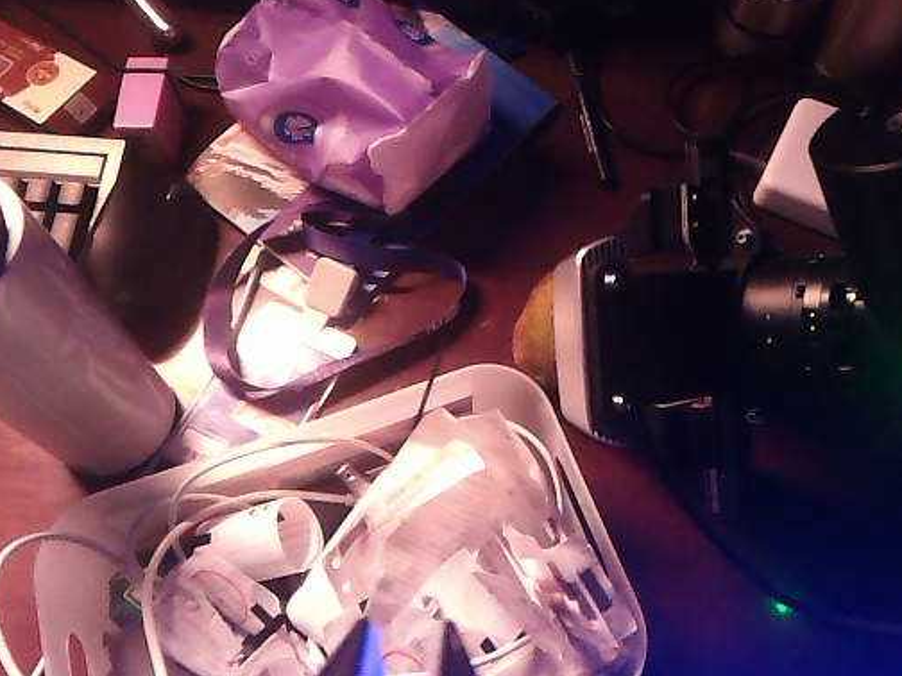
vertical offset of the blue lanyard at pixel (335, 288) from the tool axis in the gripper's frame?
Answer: 13.4 cm down
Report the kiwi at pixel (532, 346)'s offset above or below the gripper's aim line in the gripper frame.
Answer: 13.8 cm down
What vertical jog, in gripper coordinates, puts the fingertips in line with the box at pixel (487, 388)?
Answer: 13.6 cm down
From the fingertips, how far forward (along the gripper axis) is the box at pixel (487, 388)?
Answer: 24.7 cm
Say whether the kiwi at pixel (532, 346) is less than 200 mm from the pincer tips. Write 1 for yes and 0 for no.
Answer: 0
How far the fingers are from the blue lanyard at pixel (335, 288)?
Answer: 37.5 cm
